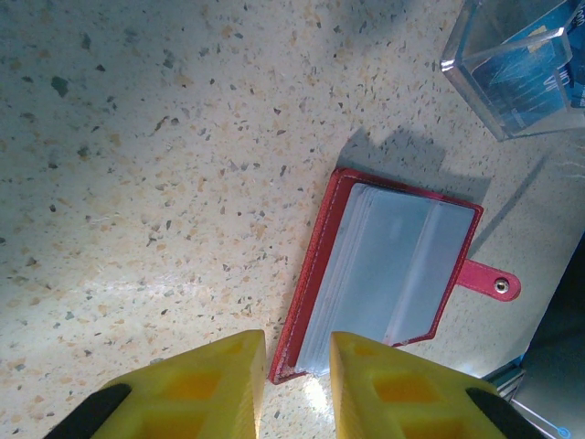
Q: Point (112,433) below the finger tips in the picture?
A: yes
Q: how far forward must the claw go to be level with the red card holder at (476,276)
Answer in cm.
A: 15.2 cm
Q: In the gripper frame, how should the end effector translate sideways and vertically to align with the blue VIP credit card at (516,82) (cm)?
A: right: 11.7 cm; up: 5.2 cm
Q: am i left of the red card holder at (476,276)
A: yes
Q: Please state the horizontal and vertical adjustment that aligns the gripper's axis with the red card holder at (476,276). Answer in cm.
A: right: 13.4 cm; down: 8.6 cm
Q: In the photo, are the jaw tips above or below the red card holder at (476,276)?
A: below
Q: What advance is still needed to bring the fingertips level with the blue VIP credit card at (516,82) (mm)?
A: 136 mm
